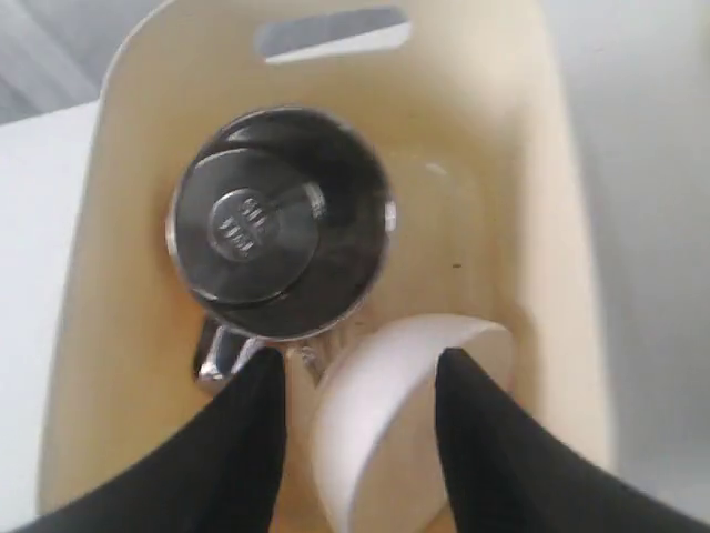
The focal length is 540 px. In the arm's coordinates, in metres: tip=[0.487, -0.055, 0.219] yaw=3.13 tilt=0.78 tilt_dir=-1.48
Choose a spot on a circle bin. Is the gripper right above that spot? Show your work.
Circle bin: pixel (457, 106)
Where the gripper would land: (392, 447)
Gap right in the image ≈ 0.043 m
Gap up in the image ≈ 0.174 m
Image right, in the arm's axes = (cos(yaw), sin(yaw)) = (cos(3.13), sin(3.13)) = (-1.000, 0.012)
Image up, in the arm's axes = (-sin(yaw), cos(yaw)) = (-0.012, -1.000)
Move = gap right × image right + gap up × image up = 0.043 × (-1.000, 0.012) + 0.174 × (-0.012, -1.000) = (-0.045, -0.173) m
Target = tip + move = (0.487, -0.055) + (-0.045, -0.173) = (0.442, -0.228) m
Length of the move = √((-0.045)² + (-0.173)²) = 0.179 m
Lined up (within 0.02 m)? 0.179 ≥ 0.02, so no
